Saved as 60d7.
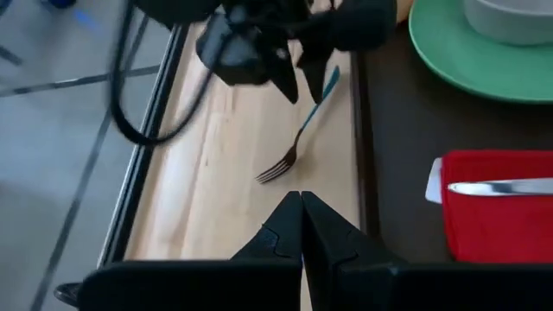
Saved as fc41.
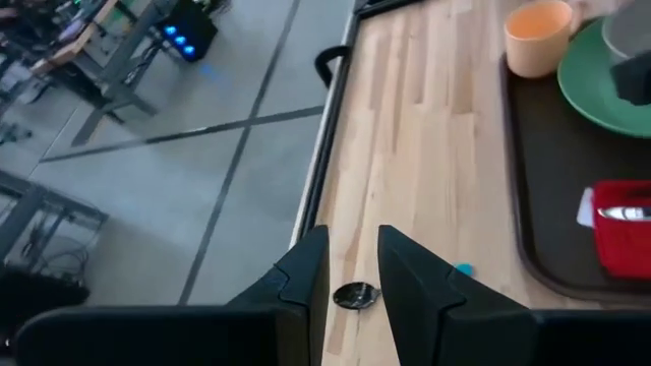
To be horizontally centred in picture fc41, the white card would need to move left.
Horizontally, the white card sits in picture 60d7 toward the right.
